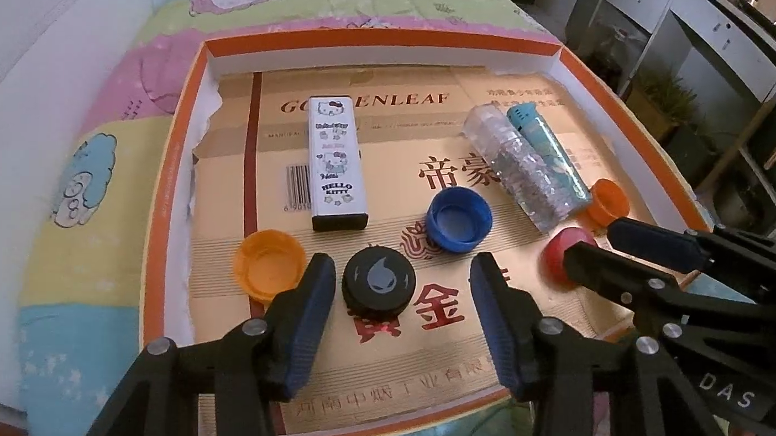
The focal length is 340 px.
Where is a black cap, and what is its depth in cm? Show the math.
Location: (379, 276)
Edge pixels: (343, 275), (414, 291)
Size in pixels = sqrt((414 - 343)^2 + (291 - 275)^2) = 73 px
Physical size: about 2.8 cm
Depth = focal length * physical size / size in pixels = 340 * 2.8 / 73 = 13.0 cm
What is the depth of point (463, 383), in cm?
11.5
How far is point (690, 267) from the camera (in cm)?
11.6
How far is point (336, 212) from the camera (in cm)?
14.0
